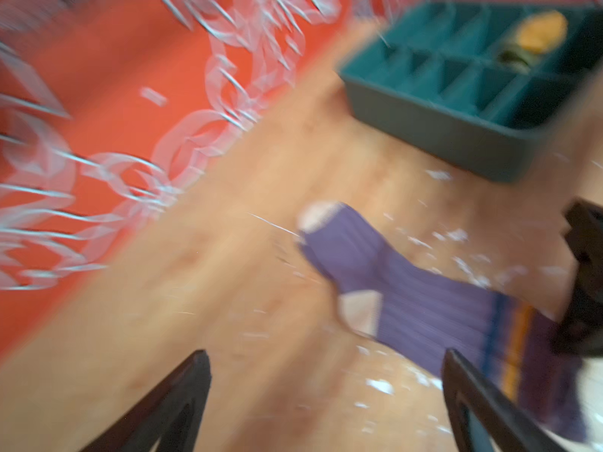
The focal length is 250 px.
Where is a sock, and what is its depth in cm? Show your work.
Pixel: (423, 313)
Opposite edges: (421, 366), (467, 283)
Size in the image = sqrt((467 - 421)^2 + (366 - 283)^2) = 95 px
Physical size: about 9.4 cm
Distance = focal length * physical size / size in the image = 250 * 9.4 / 95 = 24.7 cm
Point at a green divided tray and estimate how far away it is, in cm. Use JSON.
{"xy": [431, 88], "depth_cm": 39.9}
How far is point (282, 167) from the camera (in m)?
0.457
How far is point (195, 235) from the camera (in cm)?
42.8
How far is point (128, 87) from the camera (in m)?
0.419
